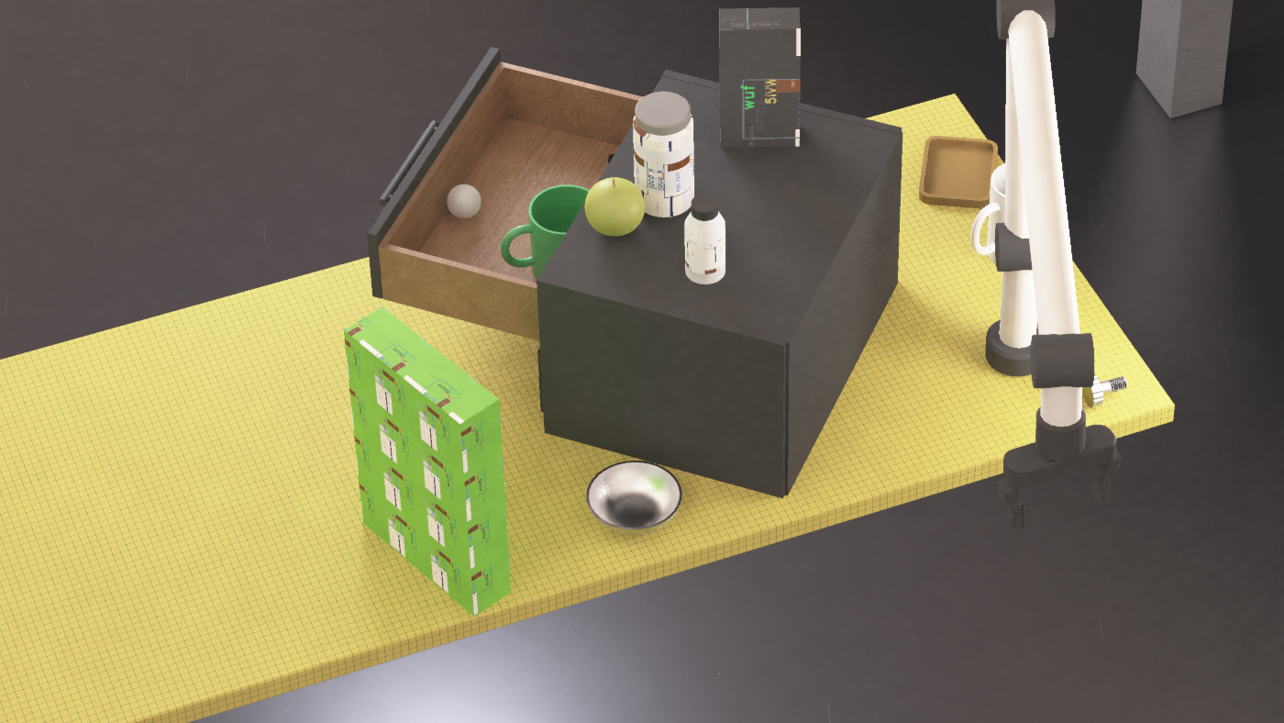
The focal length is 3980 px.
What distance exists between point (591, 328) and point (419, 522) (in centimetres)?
28.9

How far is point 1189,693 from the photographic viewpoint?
17.101 ft

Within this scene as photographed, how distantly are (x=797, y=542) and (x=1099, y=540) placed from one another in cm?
41.0

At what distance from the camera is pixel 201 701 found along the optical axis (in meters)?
4.27

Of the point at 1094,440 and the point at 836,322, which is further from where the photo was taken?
the point at 836,322

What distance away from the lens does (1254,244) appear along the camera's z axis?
583.0 centimetres

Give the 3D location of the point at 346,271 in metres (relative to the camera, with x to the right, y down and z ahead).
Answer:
(-0.353, -0.108, 4.746)

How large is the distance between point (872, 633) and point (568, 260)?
3.564 ft

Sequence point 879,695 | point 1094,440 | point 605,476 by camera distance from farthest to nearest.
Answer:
point 879,695 > point 605,476 > point 1094,440

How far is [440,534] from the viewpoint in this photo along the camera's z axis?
4305 millimetres

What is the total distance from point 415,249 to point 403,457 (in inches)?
14.32

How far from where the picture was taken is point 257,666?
4298 mm

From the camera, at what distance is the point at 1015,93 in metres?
4.31

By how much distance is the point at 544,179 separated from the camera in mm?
4664

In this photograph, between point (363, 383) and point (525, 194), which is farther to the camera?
point (525, 194)

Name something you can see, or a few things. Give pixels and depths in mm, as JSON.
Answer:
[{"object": "bowl", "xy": [634, 496], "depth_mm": 4464}, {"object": "ball", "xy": [463, 201], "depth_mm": 4590}]

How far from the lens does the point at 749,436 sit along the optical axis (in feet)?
14.48

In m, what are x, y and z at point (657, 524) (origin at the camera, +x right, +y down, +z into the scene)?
(0.017, 0.180, 4.396)
